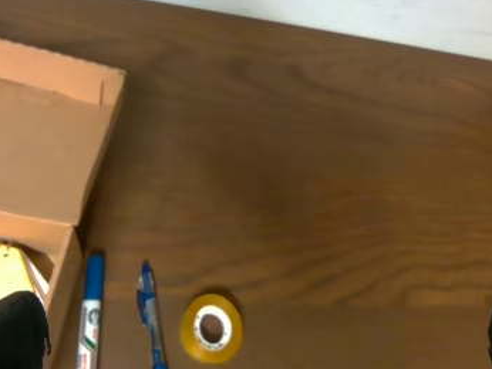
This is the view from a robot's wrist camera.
Q: Compute the distance along the gripper's forward axis from the finger tips to the tape roll at (209, 345). Measure in cm. Tell me briefly.
A: Close to 22.4cm.
Q: Which horizontal and vertical shift centers the end effector on the tape roll at (209, 345)? Measure in cm. Tell me briefly.
A: Needs 4.9cm left and 24.2cm down to point at the tape roll at (209, 345).
Q: does the tool need to go right to center on the blue pen at (147, 303)
Yes or no?
A: No
Q: How far must you still advance to be level with the blue pen at (147, 303)? Measure in cm. Tell me briefly.
A: Approx. 24.7cm.
